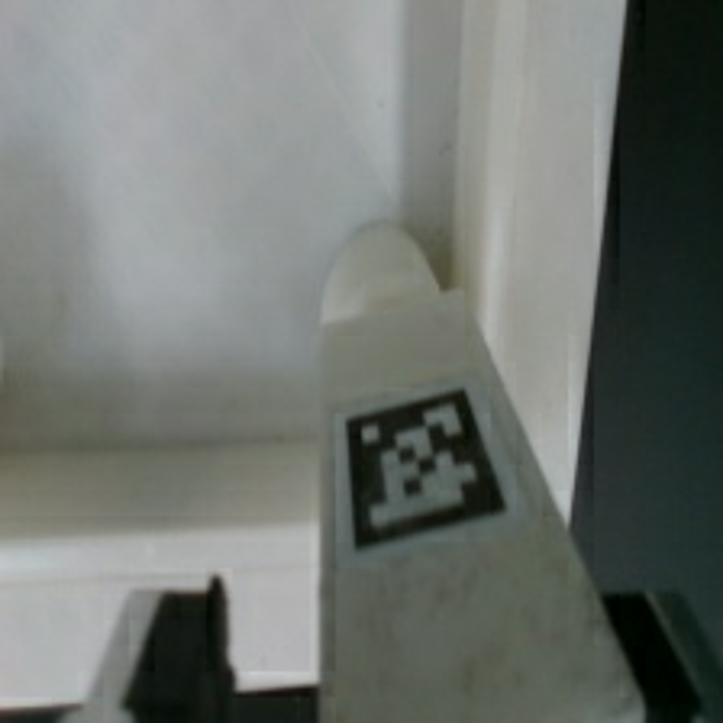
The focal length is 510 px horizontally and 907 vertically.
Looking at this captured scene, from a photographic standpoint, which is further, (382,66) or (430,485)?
(382,66)

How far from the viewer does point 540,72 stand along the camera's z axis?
0.345 ft

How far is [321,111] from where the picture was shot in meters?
0.127

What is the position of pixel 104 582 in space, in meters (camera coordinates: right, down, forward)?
(-0.061, 0.030, 0.120)

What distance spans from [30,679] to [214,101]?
90 millimetres

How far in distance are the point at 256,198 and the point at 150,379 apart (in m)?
0.041

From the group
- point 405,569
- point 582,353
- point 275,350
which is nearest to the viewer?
point 405,569

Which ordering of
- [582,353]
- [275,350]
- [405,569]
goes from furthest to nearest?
[275,350] → [582,353] → [405,569]

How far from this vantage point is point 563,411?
0.400ft

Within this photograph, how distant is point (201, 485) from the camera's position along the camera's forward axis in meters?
0.129

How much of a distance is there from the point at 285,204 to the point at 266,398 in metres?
0.031

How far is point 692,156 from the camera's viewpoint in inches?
5.54

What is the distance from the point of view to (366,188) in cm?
13.2

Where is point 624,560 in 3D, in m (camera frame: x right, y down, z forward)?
(0.084, 0.037, 0.167)

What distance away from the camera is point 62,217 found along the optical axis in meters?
0.127

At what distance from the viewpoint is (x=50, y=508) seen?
0.407ft

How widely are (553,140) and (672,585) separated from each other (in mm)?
113

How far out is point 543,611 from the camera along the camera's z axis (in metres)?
0.062

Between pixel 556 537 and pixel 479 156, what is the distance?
0.060 metres

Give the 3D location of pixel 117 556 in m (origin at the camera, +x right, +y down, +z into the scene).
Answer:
(-0.058, 0.027, 0.120)

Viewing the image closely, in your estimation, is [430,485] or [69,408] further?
[69,408]

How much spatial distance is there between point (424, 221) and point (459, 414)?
57 mm

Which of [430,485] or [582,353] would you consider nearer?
[430,485]
